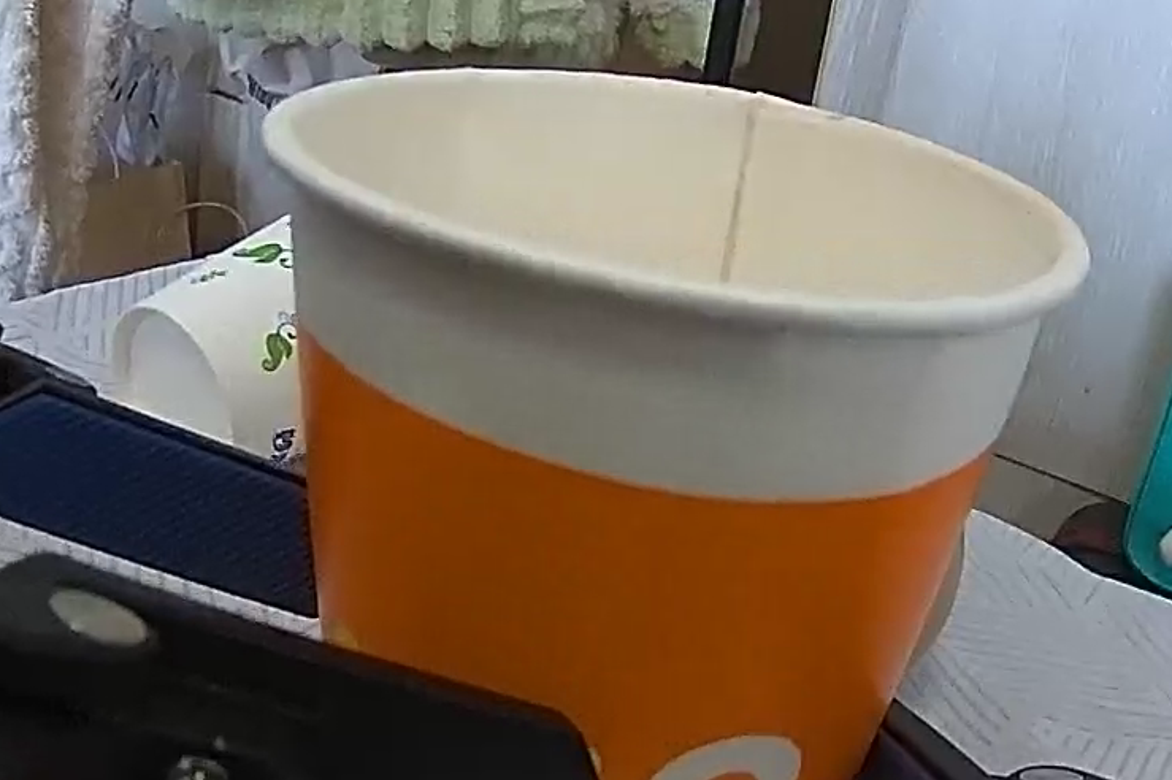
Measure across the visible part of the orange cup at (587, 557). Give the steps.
True size ≈ 5.8 cm
Edge pixels: (318, 589), (966, 513)
Size in the image = √((966 − 318)² + (589 − 513)²) = 652 px
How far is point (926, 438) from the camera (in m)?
0.09
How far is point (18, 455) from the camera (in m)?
0.14
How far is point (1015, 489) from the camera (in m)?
0.88
